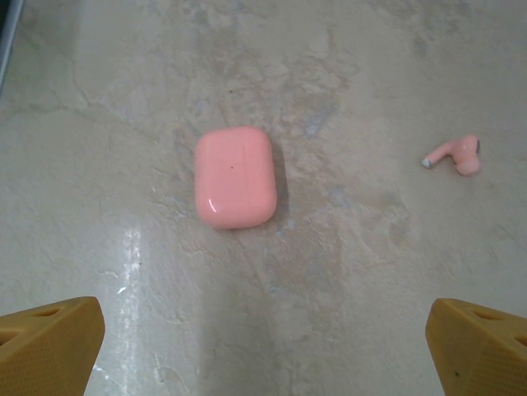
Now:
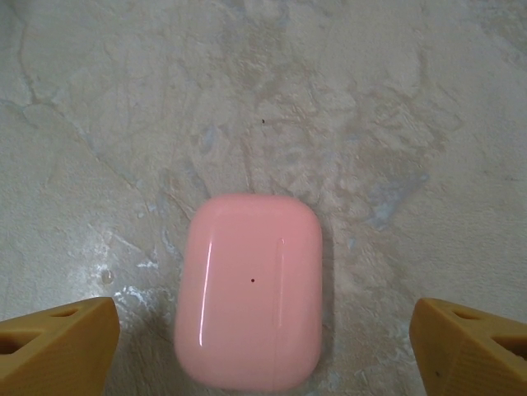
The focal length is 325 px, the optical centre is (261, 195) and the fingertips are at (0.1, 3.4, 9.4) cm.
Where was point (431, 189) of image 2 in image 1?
[342, 112]
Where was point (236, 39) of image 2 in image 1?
[206, 44]
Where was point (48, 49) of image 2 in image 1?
[91, 74]
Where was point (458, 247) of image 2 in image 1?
[360, 142]
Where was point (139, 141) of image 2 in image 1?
[157, 116]
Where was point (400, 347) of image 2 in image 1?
[329, 201]
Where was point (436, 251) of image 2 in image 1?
[347, 146]
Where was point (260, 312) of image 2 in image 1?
[238, 183]
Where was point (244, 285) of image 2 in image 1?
[228, 171]
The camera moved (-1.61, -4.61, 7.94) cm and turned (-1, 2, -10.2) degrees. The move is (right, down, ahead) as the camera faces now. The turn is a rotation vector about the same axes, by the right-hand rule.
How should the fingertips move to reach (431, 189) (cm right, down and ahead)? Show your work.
Match in image 1: (342, 112)
Lens distortion: small
Without the rotation = (342, 112) rotated by (1, -2, 10.2) degrees = (344, 121)
Disparity in x = 344 - 431 = -87 px
Pixels from centre = 344 - 261 = 83 px
Depth = (focal length × move right - pixels from centre × move ahead) / disparity = (325 × (-1.61) - 83 × 7.94) / (-87) = (-523.25 - 659.02) / (-87) = -1182.27 / (-87) = 13.6 cm
Right of the camera = (x - centre x) × depth / focal length = (431 - 261) × 13.6 / 325 = 7.1 cm
Down from the camera = (y - centre y) × depth / focal length = (189 - 195) × 13.6 / 325 = -0.3 cm
Offset = (right, down, depth) - fingertips = (7.1, -0.3, 13.6) - (0.1, 3.4, 9.4) = (7.0, -3.7, 4.2) cm
Between the fingers? no
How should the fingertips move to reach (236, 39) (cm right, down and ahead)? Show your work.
Match in image 1: (206, 44)
Lens distortion: small
Without the rotation = (206, 44) rotated by (1, -2, 10.2) degrees = (222, 28)
Disparity in x = 222 - 236 = -14 px
Pixels from centre = 222 - 261 = -39 px
Depth = (focal length × move right - pixels from centre × move ahead) / disparity = (325 × (-1.61) - (-39) × 7.94) / (-14) = (-523.25 - (-309.66)) / (-14) = -213.59 / (-14) = 15.3 cm
Right of the camera = (x - centre x) × depth / focal length = (236 - 261) × 15.3 / 325 = -1.2 cm
Down from the camera = (y - centre y) × depth / focal length = (39 - 195) × 15.3 / 325 = -7.3 cm
Offset = (right, down, depth) - fingertips = (-1.2, -7.3, 15.3) - (0.1, 3.4, 9.4) = (-1.3, -10.7, 5.9) cm
Between the fingers? no
